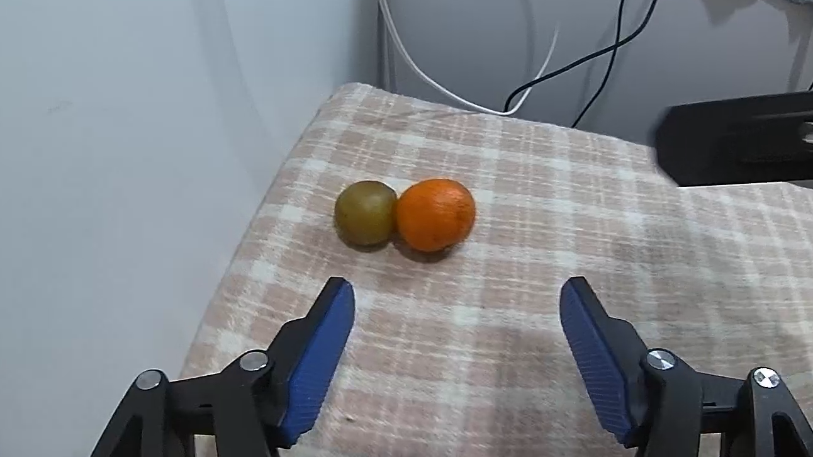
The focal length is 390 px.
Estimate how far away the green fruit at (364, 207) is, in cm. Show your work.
Real span ~ 3.3 cm
Opposite edges: (362, 247), (367, 180)
Span in the image = sqrt((367 - 362)**2 + (247 - 180)**2) = 67 px
Distance = focal length * real span / span in the image = 390 * 3.3 / 67 = 19.2 cm
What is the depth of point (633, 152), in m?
0.269
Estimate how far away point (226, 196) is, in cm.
15.9
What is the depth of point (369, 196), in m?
0.180
